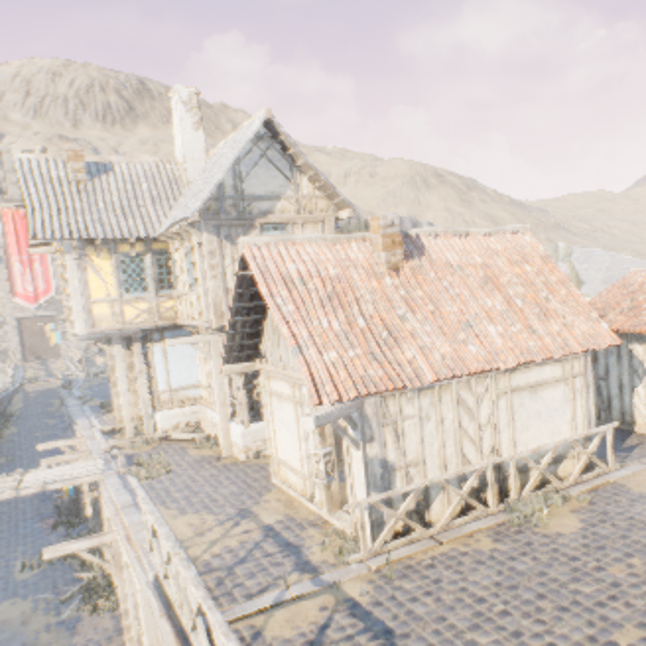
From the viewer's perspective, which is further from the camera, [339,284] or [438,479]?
[339,284]

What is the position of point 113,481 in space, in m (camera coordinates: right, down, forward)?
(-5.48, 4.34, 18.33)

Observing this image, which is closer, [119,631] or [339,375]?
[339,375]

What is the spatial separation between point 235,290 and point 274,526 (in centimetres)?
515

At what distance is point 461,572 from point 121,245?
16380mm

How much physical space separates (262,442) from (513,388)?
29.7 ft

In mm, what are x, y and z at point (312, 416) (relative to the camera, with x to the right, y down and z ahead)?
(-102, 1524, 10307)

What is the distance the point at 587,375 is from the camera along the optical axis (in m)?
13.7

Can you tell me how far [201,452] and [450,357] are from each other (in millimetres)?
11149

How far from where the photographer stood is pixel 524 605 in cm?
892

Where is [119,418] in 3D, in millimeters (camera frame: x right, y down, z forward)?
(-7429, 3674, 25598)

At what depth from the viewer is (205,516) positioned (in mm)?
14834

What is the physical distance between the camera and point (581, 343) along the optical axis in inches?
531

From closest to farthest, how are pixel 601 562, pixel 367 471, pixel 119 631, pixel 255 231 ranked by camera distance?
pixel 601 562, pixel 367 471, pixel 119 631, pixel 255 231

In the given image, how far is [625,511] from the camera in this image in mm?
11563

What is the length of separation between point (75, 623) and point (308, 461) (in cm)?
851

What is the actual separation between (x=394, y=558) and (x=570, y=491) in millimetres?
4451

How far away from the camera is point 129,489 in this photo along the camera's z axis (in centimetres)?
1770

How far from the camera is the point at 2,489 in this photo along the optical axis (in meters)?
18.6

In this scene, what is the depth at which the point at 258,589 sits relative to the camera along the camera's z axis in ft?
35.7

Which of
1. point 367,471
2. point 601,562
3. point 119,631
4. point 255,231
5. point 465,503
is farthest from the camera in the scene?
point 255,231

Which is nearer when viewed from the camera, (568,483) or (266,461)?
(568,483)

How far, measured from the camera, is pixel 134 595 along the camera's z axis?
50.3ft
